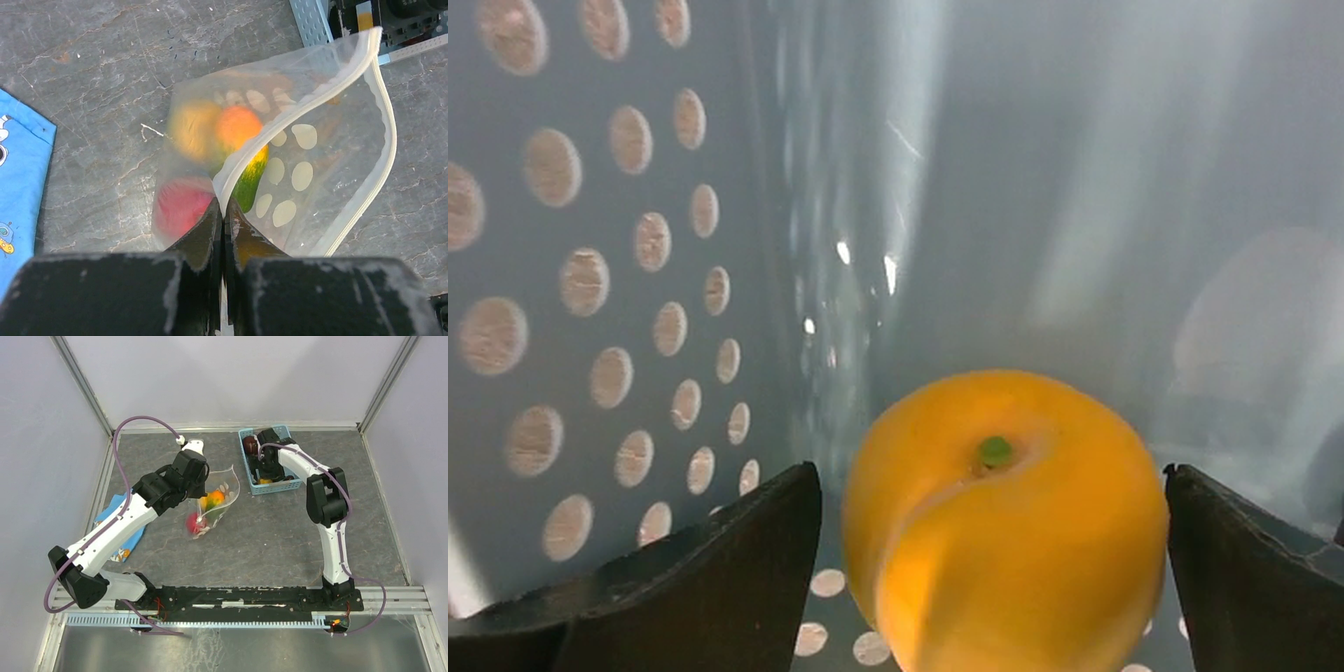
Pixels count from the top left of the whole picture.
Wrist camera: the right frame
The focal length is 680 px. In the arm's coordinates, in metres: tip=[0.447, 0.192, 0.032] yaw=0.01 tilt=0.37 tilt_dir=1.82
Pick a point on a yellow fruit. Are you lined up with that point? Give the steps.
Yellow fruit: at (1002, 560)
Where the gripper would land: (989, 474)
Offset right in the image ≈ 0.006 m
Offset up in the image ≈ 0.014 m, ignoring height (the point only appears below the landing spot because of the viewpoint)
Image right, in the arm's axes = (cos(yaw), sin(yaw)) = (cos(0.01), sin(0.01)) = (1.000, 0.010)
Image up, in the arm's axes = (-sin(yaw), cos(yaw)) = (-0.010, 1.000)
Move = offset right × image right + offset up × image up = 0.006 × (1.000, 0.010) + 0.014 × (-0.010, 1.000) = (0.006, 0.014) m
Goal = tip + move = (0.447, 0.192) + (0.006, 0.014) = (0.453, 0.206) m
Length of the move = √(0.006² + 0.014²) = 0.015 m
Lined up (within 0.02 m)? 0.015 < 0.02, so yes
